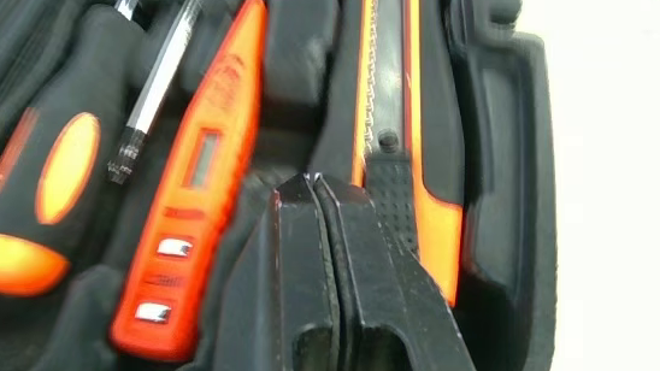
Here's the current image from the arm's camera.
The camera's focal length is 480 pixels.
For an arm entering from the left edge of the camera's view, which of the black-and-orange screwdriver at (40, 198) or the orange tester screwdriver at (155, 321) is first in line?

The black-and-orange screwdriver

If this photo were mirrored left-to-right, would the orange tester screwdriver at (155, 321) appear on the left or right of the black-and-orange screwdriver at (40, 198)?

Left

Starting a slow downward pan at the top of the picture, which would a viewer see before the other: the orange tester screwdriver at (155, 321) or the black-and-orange screwdriver at (40, 198)?

The black-and-orange screwdriver

Printing this photo line by line beginning at the top, would the orange tester screwdriver at (155, 321) start printing later than the black-and-orange screwdriver at (40, 198)?

Yes

